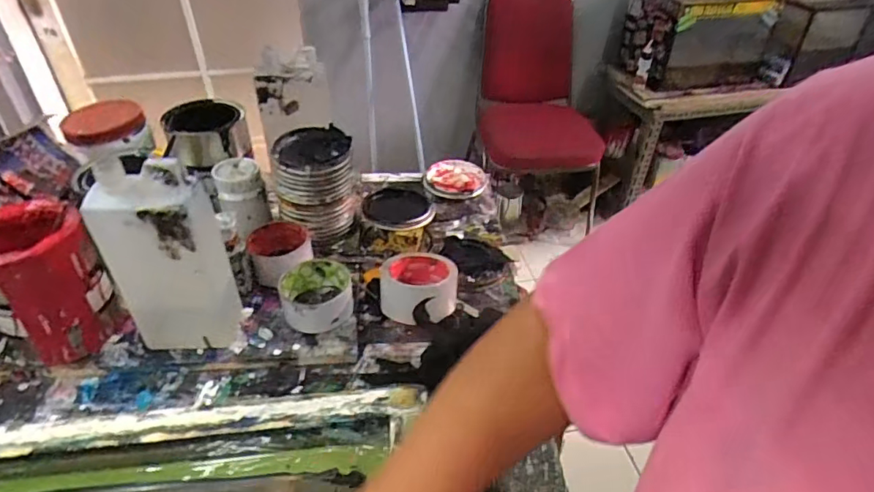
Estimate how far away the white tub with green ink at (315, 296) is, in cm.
63.6
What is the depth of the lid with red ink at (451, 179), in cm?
87.9
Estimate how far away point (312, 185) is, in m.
0.67
